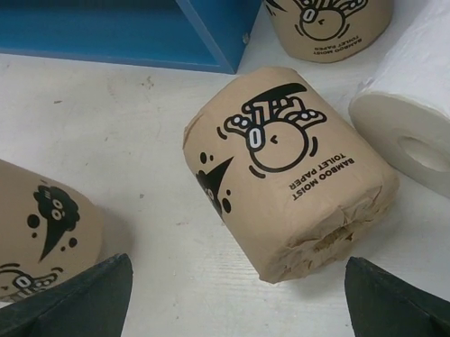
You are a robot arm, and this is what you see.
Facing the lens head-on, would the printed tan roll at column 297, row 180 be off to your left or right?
Left
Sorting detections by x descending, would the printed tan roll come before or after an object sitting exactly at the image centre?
Before
